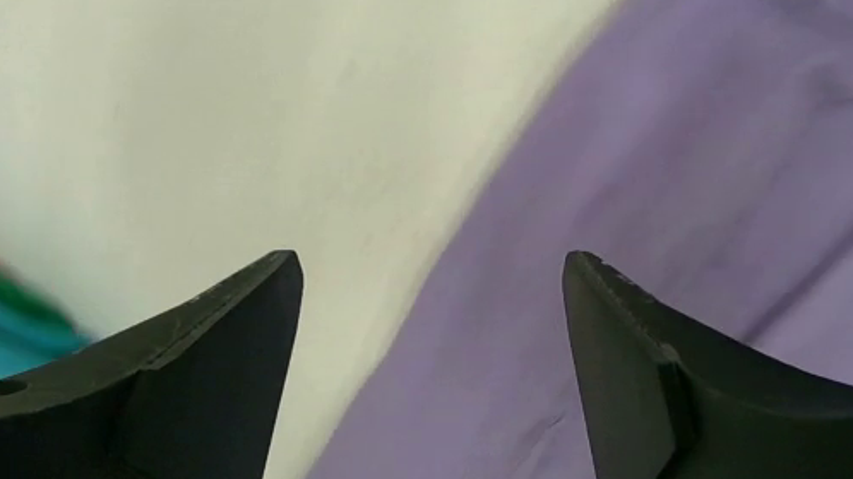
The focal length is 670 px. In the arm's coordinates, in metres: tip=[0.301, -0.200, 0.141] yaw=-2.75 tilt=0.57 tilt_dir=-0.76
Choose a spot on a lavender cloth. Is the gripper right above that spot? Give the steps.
Lavender cloth: pixel (776, 141)
Going straight down, the gripper lands at: (521, 119)
Offset right in the image ~ 0.096 m
Offset up in the image ~ -0.003 m
Image right, in the arm's axes = (cos(yaw), sin(yaw)) = (cos(-2.75), sin(-2.75)) = (-0.924, -0.382)
Image up, in the arm's axes = (-sin(yaw), cos(yaw)) = (0.382, -0.924)
Move = offset right * image right + offset up * image up = 0.096 * (-0.924, -0.382) + (-0.003) * (0.382, -0.924) = (-0.090, -0.034) m
New position = tip + move = (0.301, -0.200) + (-0.090, -0.034) = (0.211, -0.234) m
Length of the move = sqrt((-0.090)**2 + (-0.034)**2) = 0.096 m
Lined up (within 0.02 m)? 0.096 >= 0.02, so no
